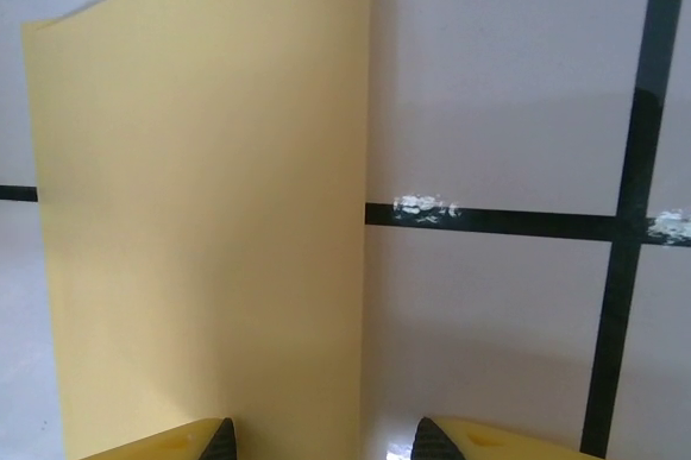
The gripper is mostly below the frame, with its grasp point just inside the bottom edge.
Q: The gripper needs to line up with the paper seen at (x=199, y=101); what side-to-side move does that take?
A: 26 mm to the left
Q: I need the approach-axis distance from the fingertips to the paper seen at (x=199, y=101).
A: approximately 28 mm
